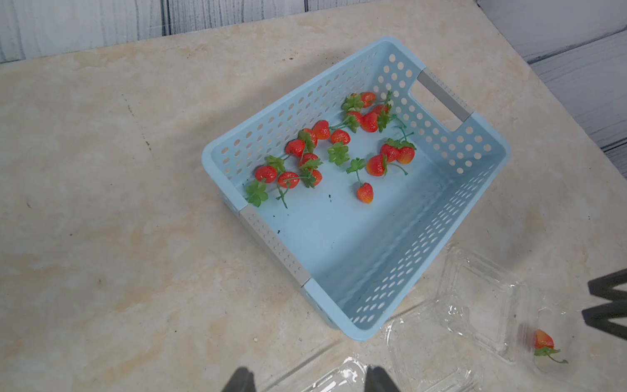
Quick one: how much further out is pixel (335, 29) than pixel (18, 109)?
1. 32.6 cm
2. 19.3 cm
2
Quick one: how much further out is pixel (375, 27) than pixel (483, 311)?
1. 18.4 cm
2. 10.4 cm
1
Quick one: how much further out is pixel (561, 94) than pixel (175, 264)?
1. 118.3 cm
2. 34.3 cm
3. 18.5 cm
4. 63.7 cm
2
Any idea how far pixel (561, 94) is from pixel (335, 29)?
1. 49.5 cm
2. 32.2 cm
1
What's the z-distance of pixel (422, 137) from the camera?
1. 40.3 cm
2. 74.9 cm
1
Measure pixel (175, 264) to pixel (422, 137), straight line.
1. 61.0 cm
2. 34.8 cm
2
